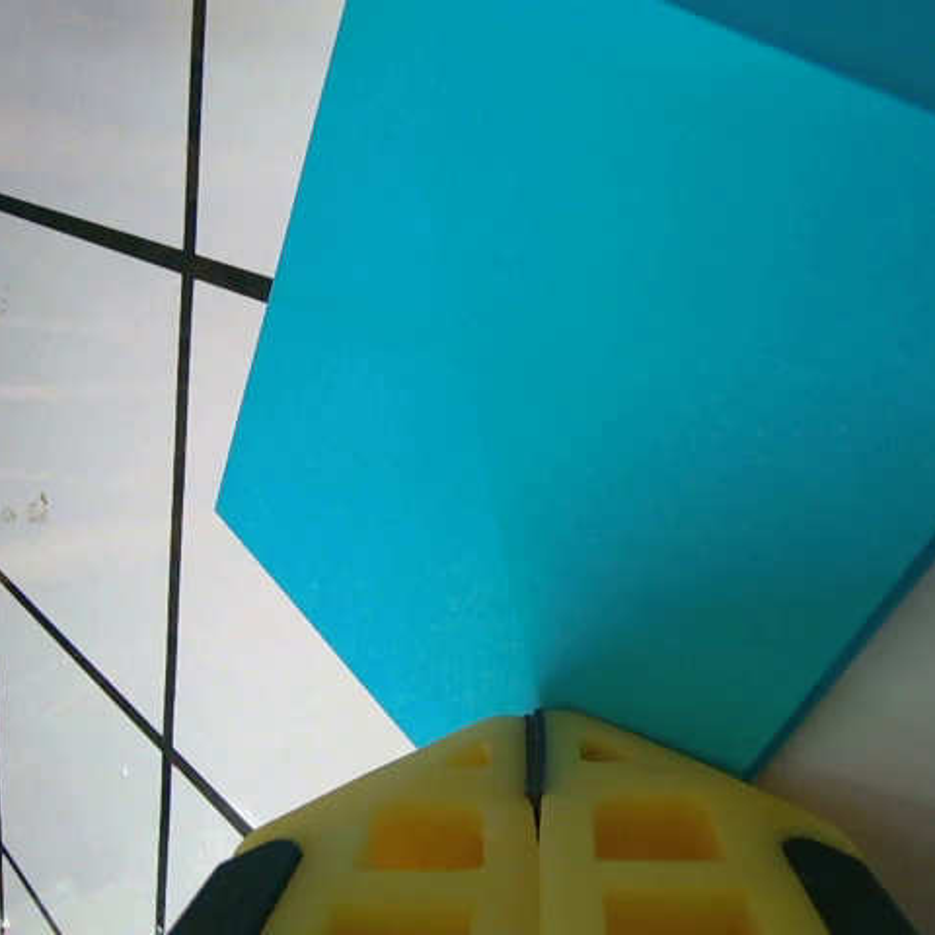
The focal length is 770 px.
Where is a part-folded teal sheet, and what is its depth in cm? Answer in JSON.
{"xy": [665, 332], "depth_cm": 7.2}
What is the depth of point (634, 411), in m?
0.076
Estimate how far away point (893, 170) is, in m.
0.058
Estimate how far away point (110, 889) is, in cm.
19.4
